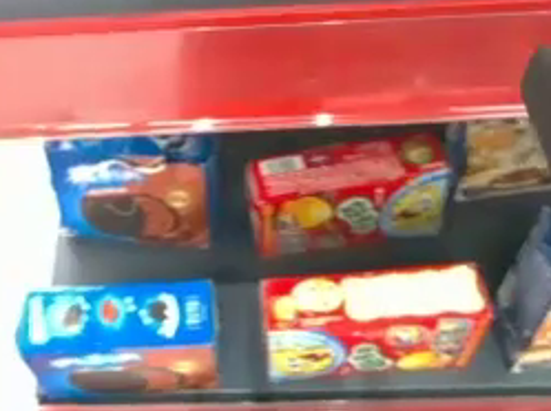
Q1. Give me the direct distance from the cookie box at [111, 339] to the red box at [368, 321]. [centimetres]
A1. I get 16.7 cm.

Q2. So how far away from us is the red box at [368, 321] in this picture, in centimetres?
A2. Roughly 47.1 cm.

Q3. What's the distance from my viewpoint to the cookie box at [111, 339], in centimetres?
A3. It's roughly 47.5 cm from the lens.

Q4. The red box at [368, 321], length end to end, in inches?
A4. It comes to about 5.7 in.

